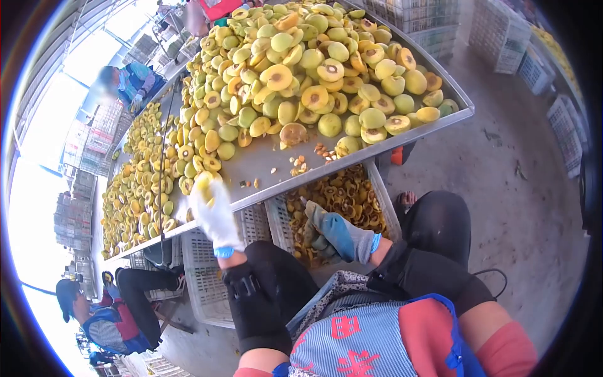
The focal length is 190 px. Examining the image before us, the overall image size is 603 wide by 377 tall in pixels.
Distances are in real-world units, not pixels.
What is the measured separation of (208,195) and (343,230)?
0.884 ft

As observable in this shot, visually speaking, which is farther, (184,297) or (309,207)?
(184,297)

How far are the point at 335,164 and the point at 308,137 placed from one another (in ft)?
0.464

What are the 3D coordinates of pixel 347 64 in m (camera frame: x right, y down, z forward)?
(0.122, -0.315, 0.423)

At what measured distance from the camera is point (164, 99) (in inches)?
40.23

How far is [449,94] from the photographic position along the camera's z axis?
340 millimetres

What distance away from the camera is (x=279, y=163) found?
0.493m

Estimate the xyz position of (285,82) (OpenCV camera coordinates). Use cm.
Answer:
(-3.6, -24.0, 40.5)

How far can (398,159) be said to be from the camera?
0.708 meters

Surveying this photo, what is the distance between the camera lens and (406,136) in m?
0.343

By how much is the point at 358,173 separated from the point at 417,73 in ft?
1.330

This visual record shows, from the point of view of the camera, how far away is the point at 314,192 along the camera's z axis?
72.2cm

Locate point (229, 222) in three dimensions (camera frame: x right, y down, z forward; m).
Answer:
(-0.126, 0.066, 0.323)

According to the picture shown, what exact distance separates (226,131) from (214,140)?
0.046 m

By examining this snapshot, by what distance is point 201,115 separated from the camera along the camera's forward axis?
1.807 ft

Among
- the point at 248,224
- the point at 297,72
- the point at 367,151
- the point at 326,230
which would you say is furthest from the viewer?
the point at 248,224

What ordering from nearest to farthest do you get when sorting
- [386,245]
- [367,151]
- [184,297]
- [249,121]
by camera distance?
[386,245] < [367,151] < [249,121] < [184,297]

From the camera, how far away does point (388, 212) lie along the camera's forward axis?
1.585 feet

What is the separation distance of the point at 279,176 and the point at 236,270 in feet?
0.828

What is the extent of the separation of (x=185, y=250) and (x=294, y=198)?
542 millimetres

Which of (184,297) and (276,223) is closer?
(276,223)

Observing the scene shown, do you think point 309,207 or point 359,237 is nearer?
point 359,237

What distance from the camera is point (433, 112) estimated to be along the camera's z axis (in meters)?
0.311
